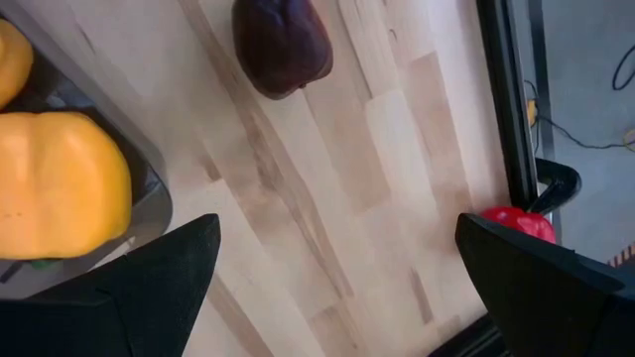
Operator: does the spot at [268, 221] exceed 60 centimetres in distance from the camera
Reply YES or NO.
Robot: NO.
